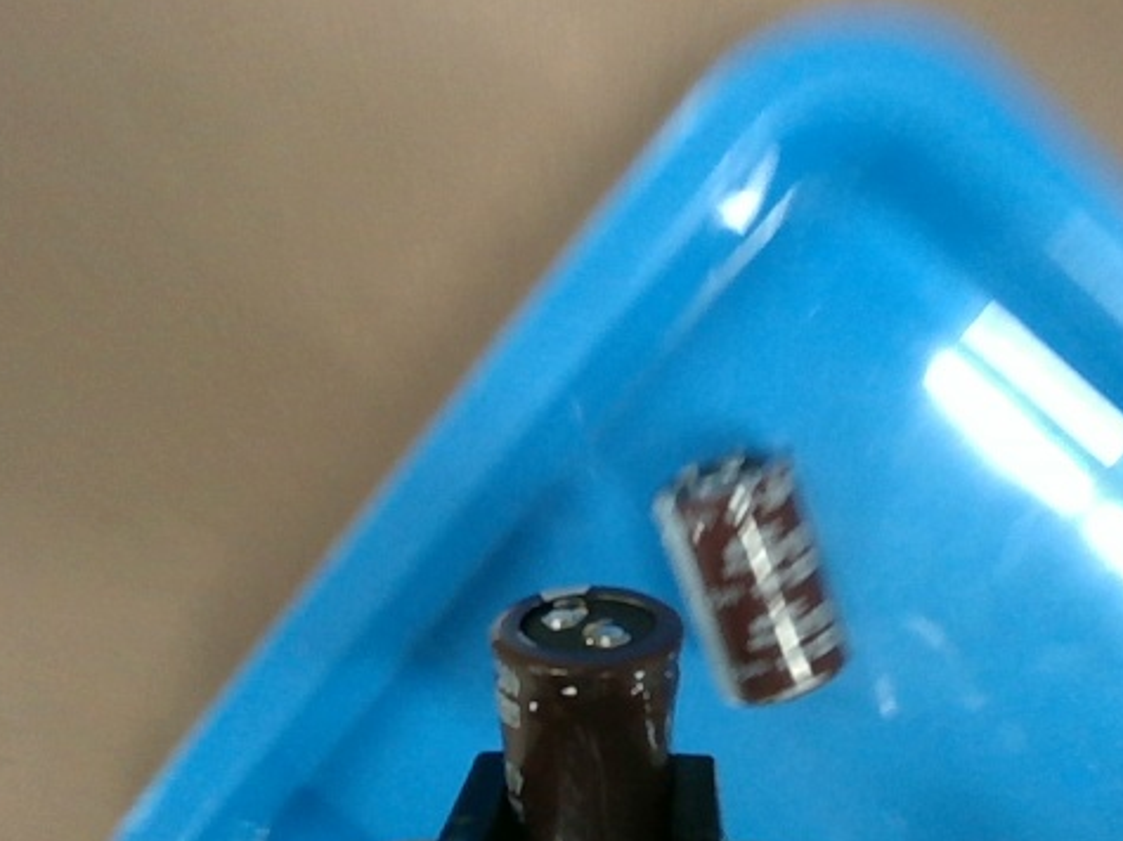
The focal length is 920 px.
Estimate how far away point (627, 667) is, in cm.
12.7
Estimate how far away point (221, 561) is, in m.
0.216
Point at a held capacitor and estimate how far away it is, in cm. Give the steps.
Position in the image: (589, 790)
Edges: (509, 794), (667, 794)
Size in pixels = 667 - 509 = 158 px
Real size ~ 2.4 cm
Depth = focal length * real size / size in pixels = 920 * 2.4 / 158 = 14.0 cm
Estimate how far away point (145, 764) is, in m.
0.229
